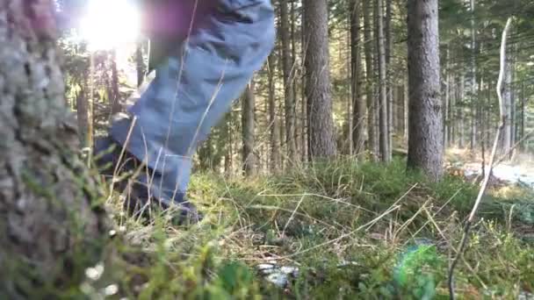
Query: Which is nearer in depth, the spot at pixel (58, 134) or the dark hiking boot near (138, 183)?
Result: spot at pixel (58, 134)
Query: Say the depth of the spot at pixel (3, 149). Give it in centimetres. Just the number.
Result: 132.0
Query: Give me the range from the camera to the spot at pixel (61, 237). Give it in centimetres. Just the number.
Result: 132.2
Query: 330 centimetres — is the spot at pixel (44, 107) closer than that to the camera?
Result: Yes
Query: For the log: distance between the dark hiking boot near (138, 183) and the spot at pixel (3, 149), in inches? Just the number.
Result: 15.7
